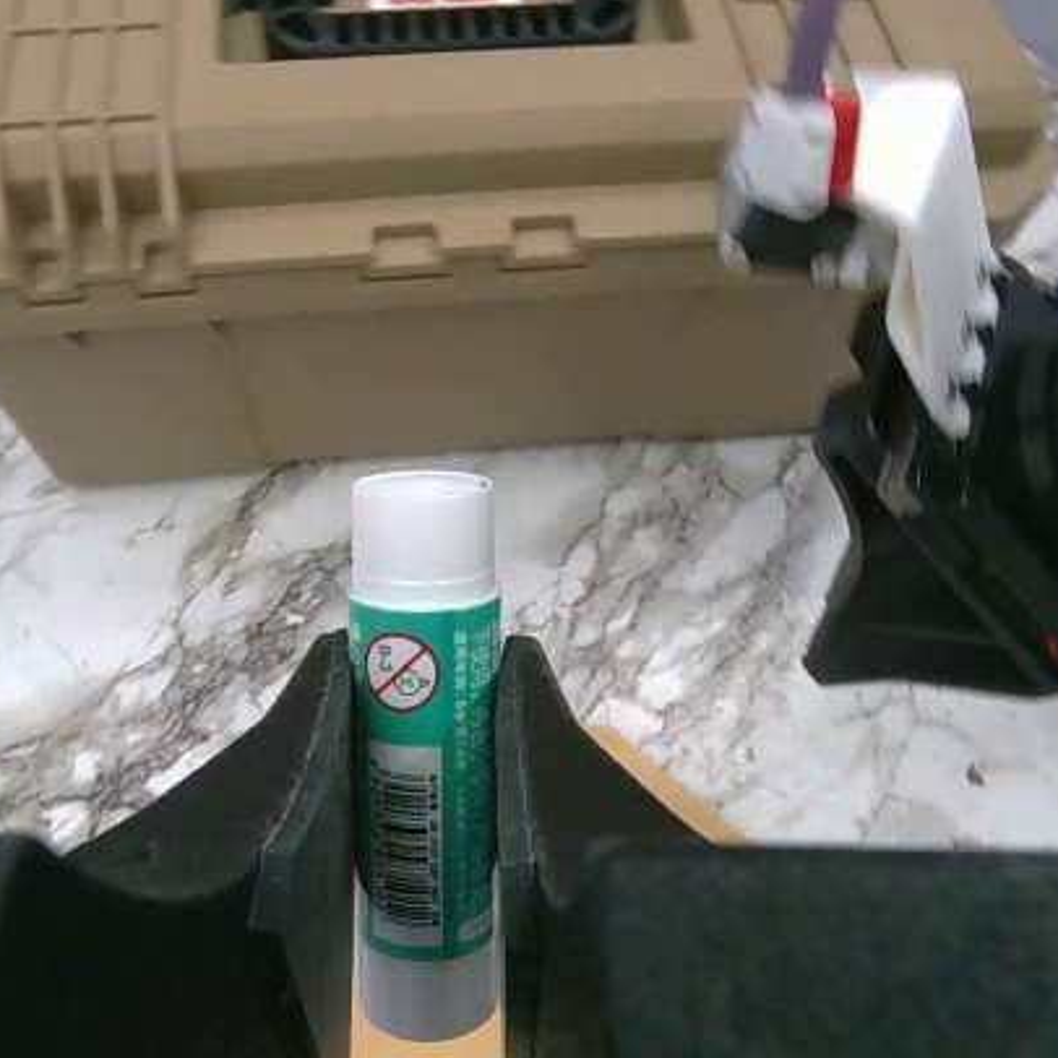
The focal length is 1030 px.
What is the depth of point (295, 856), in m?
0.08
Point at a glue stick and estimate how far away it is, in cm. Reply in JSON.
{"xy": [426, 637], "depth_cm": 11.9}
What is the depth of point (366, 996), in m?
0.13
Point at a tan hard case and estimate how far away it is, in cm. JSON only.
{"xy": [209, 259], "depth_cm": 34.8}
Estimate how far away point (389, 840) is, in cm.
12.6
